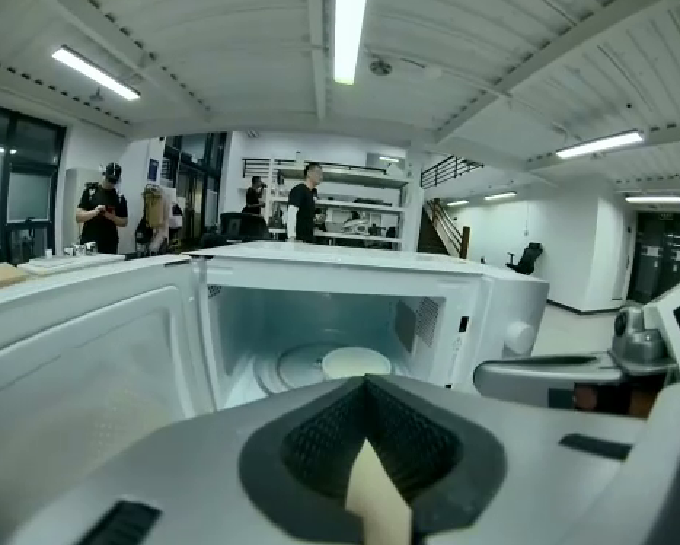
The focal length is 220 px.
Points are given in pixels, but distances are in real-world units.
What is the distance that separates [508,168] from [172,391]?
510.6 cm

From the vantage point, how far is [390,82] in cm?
213.0

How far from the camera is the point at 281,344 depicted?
0.470m

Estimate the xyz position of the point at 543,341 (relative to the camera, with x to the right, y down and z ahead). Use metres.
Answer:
(2.566, 0.916, 2.077)

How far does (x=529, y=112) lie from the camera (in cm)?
183.4

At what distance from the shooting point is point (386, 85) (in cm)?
220.6

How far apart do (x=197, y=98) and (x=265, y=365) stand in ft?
13.288

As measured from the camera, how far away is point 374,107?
9.044 feet

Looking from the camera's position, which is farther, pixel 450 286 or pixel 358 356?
pixel 358 356

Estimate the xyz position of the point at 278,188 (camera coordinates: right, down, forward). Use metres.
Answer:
(-0.880, -1.180, 2.989)

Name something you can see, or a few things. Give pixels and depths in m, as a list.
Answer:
- pale bowl (356,362): 0.336 m

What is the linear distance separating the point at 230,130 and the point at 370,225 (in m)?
2.920

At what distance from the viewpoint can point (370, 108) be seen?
2.806 metres

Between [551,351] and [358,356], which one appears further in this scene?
[551,351]

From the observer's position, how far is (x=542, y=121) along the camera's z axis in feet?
6.191

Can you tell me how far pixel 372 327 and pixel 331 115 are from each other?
371.4 centimetres

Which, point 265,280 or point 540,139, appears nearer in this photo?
point 265,280

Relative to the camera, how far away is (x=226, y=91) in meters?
2.425
